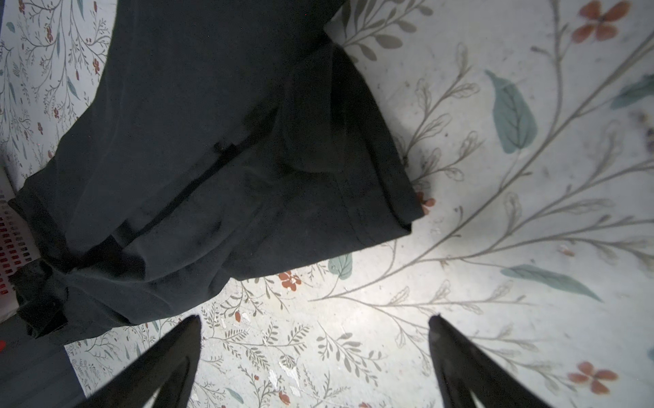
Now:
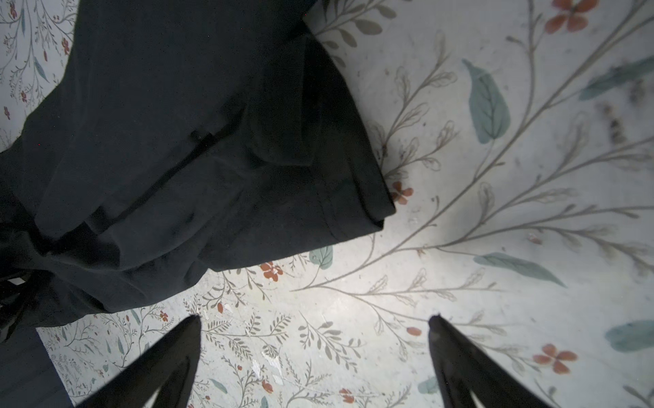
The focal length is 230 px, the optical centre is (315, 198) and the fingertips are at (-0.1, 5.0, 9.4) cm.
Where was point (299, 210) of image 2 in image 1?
[323, 216]
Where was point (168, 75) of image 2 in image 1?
[194, 91]
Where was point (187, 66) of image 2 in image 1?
[212, 82]
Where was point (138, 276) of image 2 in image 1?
[163, 288]
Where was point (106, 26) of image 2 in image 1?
[137, 48]
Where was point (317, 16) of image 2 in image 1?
[337, 32]
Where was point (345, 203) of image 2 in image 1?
[371, 207]
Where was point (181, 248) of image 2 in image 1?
[206, 258]
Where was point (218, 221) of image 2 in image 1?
[242, 229]
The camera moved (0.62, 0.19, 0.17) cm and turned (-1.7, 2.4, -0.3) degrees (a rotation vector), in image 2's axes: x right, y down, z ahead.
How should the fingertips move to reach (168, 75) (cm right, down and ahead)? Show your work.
Same point in image 1: (194, 91)
Lens distortion: small
Without the rotation = (194, 91) rotated by (1.7, -2.4, 0.3) degrees = (180, 79)
Parallax in x = 180 − 168 = 12 px
Pixels from centre = 180 − 315 = -135 px
Depth = (focal length × move right − pixels from centre × move ahead) ÷ parallax = (230 × 0.62 − (-135) × 0.17) ÷ 12 = (142.6 − (-22.95)) ÷ 12 = 165.55 ÷ 12 = 13.8 cm
Right of the camera ≈ -8.8 cm
Down from the camera ≈ -7.0 cm
Offset = (right, down, depth) − fingertips = (-8.8, -7.0, 13.8) − (-0.1, 5.0, 9.4) = (-8.7, -12.0, 4.4) cm
Between the fingers? no
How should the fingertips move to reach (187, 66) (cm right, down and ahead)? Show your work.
Same point in image 1: (212, 82)
Lens distortion: small
Without the rotation = (212, 82) rotated by (1.7, -2.4, 0.3) degrees = (199, 70)
Parallax in x = 199 − 187 = 12 px
Pixels from centre = 199 − 315 = -116 px
Depth = (focal length × move right − pixels from centre × move ahead) ÷ parallax = (230 × 0.62 − (-116) × 0.17) ÷ 12 = (142.6 − (-19.72)) ÷ 12 = 162.32 ÷ 12 = 13.5 cm
Right of the camera ≈ -7.5 cm
Down from the camera ≈ -7.3 cm
Offset = (right, down, depth) − fingertips = (-7.5, -7.3, 13.5) − (-0.1, 5.0, 9.4) = (-7.4, -12.3, 4.1) cm
Between the fingers? no
